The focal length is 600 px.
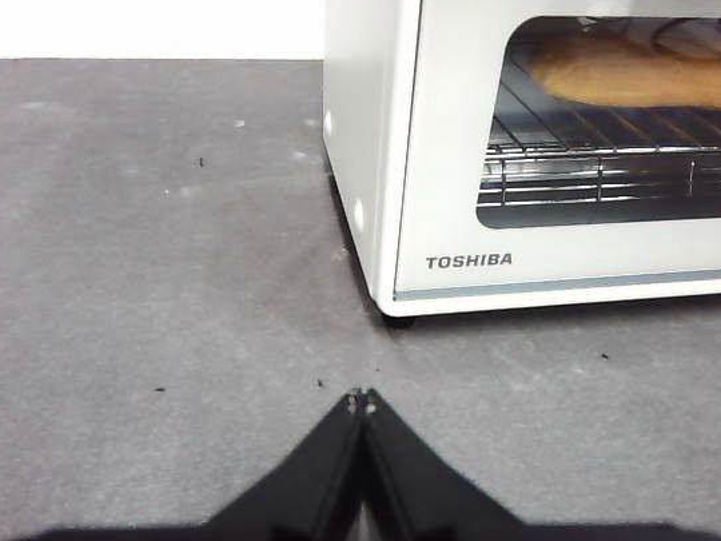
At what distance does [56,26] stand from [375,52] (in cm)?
54.3

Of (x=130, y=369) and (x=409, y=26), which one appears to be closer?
(x=409, y=26)

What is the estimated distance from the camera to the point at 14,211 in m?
0.39

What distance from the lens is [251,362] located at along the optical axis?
0.947ft

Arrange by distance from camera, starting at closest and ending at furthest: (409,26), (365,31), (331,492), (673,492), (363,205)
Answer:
(331,492), (409,26), (673,492), (365,31), (363,205)

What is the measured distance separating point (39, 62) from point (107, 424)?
53.5 cm

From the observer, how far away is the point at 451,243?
0.874 feet

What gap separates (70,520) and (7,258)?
19.1 cm

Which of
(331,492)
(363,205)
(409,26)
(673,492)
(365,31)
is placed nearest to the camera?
(331,492)

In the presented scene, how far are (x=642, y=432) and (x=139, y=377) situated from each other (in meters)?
0.23

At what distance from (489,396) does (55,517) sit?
0.18 m

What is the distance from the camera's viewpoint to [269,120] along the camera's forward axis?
539 mm

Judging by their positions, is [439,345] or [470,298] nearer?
[470,298]

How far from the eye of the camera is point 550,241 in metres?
0.27

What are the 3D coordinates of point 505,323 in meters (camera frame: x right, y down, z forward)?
(0.077, 0.028, 0.320)

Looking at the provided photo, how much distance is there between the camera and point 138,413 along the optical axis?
0.851ft

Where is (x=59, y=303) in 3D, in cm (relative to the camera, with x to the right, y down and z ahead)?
(-15.7, 1.7, 31.7)

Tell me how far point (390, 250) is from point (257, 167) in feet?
0.75

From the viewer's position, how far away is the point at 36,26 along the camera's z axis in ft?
2.12

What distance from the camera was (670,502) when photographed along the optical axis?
234 mm

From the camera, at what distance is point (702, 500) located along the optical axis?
23.5cm

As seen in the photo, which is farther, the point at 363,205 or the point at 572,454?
the point at 363,205

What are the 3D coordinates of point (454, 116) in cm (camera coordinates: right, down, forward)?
(3.6, -5.8, 23.1)
